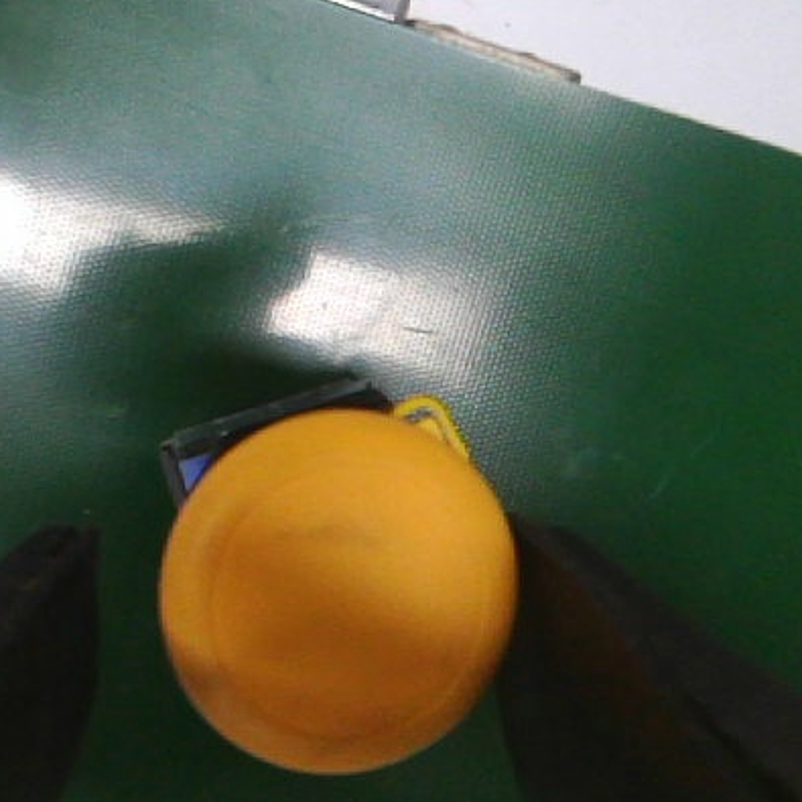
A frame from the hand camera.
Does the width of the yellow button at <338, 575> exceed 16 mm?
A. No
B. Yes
B.
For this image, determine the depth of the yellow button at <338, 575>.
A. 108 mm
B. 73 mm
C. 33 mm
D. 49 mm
A.
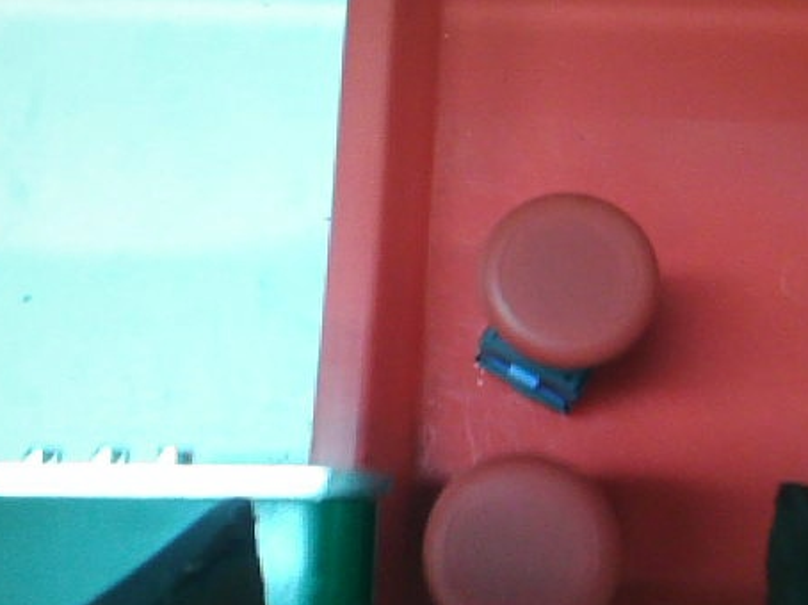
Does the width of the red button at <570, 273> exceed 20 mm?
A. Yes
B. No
A.
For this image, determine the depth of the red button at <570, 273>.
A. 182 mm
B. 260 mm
A.
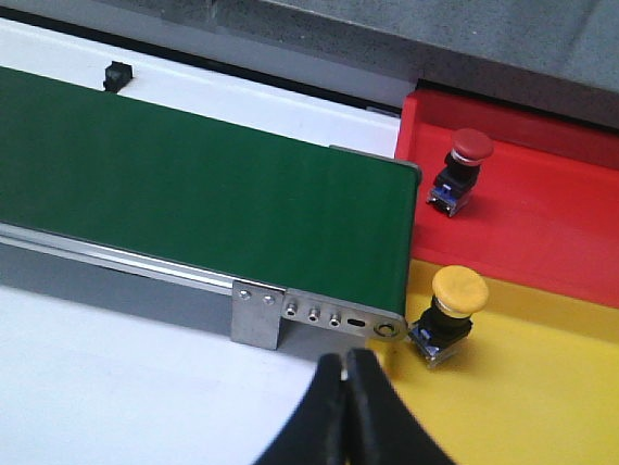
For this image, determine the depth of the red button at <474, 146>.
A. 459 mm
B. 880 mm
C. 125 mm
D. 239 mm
A.
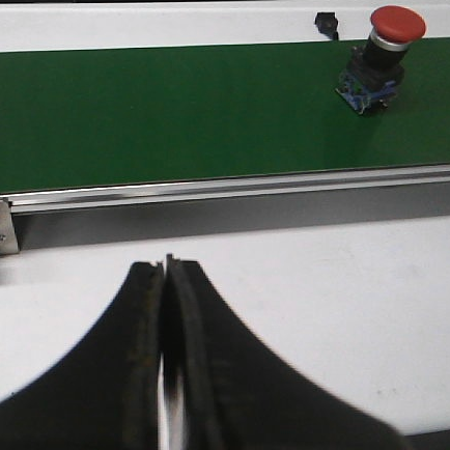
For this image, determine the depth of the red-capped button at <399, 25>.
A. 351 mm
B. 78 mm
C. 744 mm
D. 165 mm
A.
